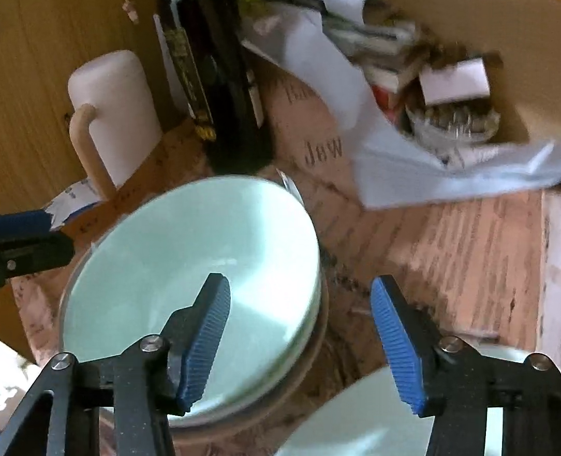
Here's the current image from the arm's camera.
Q1. Estimate the distance between the camera and the surface at (480, 221). (Unit: mm) Digits only.
A1. 239

Q2. Estimate the camera's range to the surface at (268, 83). (Unit: mm) Digits only.
A2. 290

Q3. Relative to the camera, is the surface at (171, 168) farther off than the surface at (62, 244)?
A3. yes

Q4. What's farther from the viewpoint: the surface at (547, 220) or the surface at (460, 349)?
A4. surface at (547, 220)

